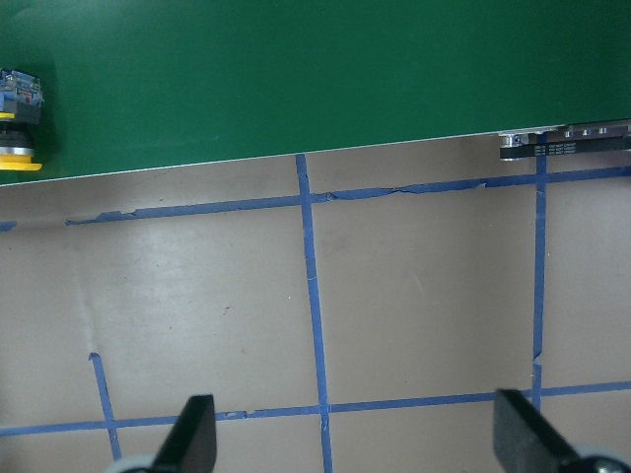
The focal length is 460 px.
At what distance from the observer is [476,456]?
1.731ft

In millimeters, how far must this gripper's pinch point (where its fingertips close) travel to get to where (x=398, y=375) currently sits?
368

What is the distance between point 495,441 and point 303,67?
1.016 ft

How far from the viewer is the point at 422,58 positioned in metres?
0.368

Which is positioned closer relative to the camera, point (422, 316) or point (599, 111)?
point (599, 111)

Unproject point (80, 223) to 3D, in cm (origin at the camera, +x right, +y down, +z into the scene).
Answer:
(-24.5, -1.4, 47.3)

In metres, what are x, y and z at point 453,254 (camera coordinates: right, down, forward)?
(0.141, 0.019, 0.477)

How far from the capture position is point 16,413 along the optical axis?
20.56 inches

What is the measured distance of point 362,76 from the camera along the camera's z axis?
371 millimetres

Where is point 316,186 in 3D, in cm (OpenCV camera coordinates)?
(-0.1, -5.0, 46.3)

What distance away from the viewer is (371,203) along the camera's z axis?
1.528 ft

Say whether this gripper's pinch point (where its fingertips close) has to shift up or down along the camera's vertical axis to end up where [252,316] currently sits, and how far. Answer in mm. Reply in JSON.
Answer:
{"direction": "down", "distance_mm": 29}

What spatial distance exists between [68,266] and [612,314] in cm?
58.1

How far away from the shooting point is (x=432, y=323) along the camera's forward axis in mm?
493

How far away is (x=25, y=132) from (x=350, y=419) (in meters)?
0.427

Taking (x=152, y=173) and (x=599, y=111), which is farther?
(x=152, y=173)

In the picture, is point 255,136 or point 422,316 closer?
point 255,136

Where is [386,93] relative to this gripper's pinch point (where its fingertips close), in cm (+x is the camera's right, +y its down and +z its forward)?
(4.5, -17.4, 21.3)

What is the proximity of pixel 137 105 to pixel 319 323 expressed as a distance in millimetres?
278

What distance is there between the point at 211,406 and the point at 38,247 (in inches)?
16.86

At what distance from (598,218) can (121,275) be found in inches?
19.61

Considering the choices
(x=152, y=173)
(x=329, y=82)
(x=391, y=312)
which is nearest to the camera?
(x=329, y=82)

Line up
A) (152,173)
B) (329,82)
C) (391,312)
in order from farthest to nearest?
(391,312), (152,173), (329,82)

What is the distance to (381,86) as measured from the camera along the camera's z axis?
0.372 metres

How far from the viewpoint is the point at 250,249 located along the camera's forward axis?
1.567 ft

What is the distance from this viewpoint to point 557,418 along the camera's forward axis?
1.694 feet

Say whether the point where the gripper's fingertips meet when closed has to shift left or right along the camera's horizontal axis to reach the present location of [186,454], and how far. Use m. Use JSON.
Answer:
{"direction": "left", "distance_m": 0.044}
